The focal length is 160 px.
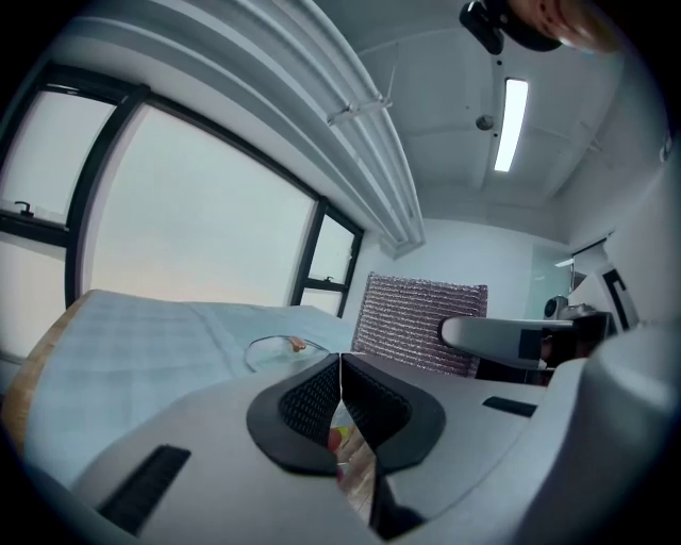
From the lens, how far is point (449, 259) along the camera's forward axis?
2385 mm

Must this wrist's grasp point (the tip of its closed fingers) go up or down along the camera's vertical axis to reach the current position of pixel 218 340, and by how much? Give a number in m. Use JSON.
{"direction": "down", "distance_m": 0.173}

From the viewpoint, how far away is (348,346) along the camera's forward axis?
0.715m

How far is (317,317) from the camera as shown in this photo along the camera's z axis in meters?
1.036

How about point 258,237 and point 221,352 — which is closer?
point 221,352

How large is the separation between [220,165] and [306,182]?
2.373 ft

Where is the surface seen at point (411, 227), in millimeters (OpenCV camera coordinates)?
(1063, -681, 2270)

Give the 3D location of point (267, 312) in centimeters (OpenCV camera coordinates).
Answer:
(-42.2, 23.2, 87.0)

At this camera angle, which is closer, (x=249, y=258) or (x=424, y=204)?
(x=249, y=258)

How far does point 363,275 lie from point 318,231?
0.931 m

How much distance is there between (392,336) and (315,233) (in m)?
1.513

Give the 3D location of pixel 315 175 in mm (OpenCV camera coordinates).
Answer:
(-204, -788, 1181)

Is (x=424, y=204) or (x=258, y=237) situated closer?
(x=258, y=237)

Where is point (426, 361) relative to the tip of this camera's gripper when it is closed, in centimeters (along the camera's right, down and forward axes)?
(7.1, 2.9, 1.7)

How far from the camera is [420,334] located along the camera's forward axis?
141 mm

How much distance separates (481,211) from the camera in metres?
2.167

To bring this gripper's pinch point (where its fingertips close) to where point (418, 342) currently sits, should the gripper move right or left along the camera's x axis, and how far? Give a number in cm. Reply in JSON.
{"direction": "right", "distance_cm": 6.7}

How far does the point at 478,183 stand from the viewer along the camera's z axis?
6.994 feet

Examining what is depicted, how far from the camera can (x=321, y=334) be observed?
2.544 ft

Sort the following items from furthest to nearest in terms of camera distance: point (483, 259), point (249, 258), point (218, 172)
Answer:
1. point (483, 259)
2. point (249, 258)
3. point (218, 172)

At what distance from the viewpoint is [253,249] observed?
1.182 meters

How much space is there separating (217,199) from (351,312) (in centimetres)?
196.1

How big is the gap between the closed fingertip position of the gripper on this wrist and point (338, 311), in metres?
2.251

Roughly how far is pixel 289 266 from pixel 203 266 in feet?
2.467

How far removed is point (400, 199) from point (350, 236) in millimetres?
802

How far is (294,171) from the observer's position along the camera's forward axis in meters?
1.188

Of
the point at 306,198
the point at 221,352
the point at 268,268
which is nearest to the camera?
the point at 221,352
